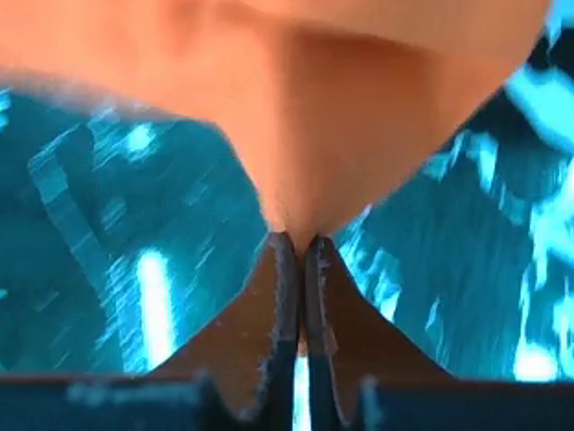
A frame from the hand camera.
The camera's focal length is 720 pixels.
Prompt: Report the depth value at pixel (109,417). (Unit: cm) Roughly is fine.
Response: It's 3 centimetres away.

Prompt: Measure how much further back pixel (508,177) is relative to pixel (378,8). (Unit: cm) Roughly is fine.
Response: Around 3 centimetres deeper.

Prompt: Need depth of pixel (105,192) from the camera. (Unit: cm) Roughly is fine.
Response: 22 centimetres or so.

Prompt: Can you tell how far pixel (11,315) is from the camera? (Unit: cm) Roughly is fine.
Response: Close to 27 centimetres.

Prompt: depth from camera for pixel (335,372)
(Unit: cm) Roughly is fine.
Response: Roughly 8 centimetres from the viewpoint.

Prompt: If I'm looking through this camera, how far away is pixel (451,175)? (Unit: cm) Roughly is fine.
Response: It's 17 centimetres away.

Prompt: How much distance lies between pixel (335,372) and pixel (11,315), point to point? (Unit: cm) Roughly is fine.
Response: Straight line: 22 centimetres.

